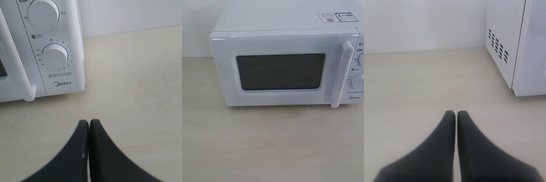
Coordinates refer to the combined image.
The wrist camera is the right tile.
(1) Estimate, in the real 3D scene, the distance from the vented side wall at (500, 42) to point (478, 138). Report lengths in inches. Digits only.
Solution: 16.6
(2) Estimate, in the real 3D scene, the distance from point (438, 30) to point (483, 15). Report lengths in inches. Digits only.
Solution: 5.9
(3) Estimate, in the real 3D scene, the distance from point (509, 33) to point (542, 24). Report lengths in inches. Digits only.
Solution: 3.5
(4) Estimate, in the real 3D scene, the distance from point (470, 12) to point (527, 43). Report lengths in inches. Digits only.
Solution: 12.1
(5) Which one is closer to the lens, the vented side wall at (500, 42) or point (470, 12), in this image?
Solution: vented side wall at (500, 42)
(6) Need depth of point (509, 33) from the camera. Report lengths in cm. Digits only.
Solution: 39.2
